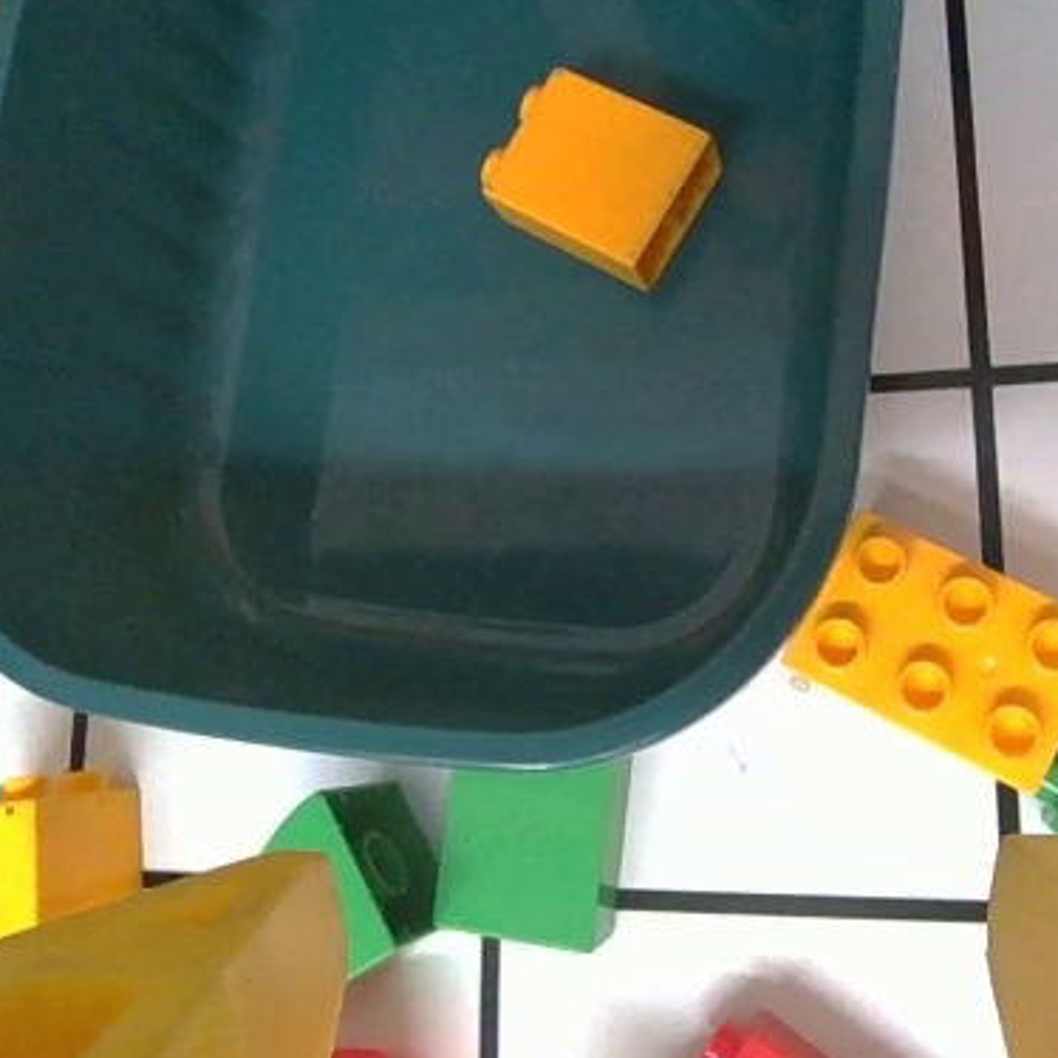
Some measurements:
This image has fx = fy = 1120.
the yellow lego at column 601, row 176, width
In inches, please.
1.6 inches

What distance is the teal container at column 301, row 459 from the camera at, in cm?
24.7 centimeters

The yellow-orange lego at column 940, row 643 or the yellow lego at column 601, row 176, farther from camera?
the yellow lego

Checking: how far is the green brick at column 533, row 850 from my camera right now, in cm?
20.7 centimeters

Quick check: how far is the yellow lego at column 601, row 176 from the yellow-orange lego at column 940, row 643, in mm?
113 millimeters

